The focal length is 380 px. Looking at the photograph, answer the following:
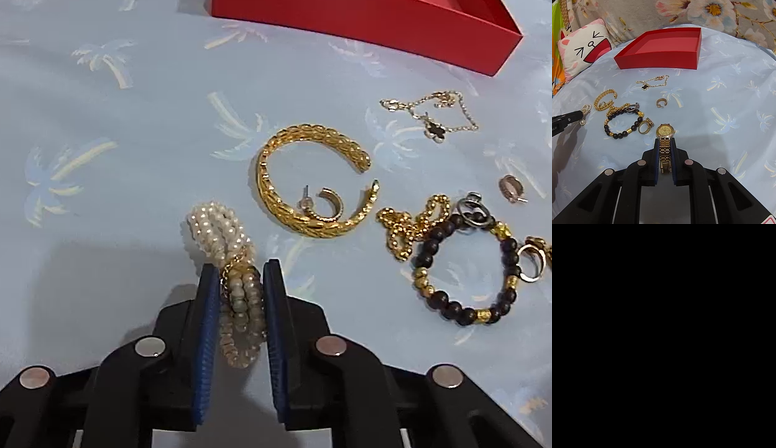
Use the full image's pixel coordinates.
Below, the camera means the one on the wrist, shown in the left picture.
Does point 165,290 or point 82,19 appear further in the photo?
point 82,19

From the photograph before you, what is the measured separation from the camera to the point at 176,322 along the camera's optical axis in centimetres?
9.0

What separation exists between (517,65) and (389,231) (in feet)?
0.867

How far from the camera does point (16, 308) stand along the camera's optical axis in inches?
4.63

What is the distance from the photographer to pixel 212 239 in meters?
0.142

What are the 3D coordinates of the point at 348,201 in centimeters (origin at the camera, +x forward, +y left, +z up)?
(17.4, -3.3, 1.0)

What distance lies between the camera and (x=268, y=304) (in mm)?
102

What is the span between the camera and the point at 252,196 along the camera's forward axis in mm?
165

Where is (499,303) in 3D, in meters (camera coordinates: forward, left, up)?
(0.155, -0.105, -0.040)

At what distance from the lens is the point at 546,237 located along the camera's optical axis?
0.188 m

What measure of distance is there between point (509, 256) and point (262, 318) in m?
0.136

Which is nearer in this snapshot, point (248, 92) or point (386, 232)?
point (386, 232)

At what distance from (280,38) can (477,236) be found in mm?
175

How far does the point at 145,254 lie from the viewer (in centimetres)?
14.2

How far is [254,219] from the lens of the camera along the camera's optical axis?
0.522ft

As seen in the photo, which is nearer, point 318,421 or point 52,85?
point 318,421

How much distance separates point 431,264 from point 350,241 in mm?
39
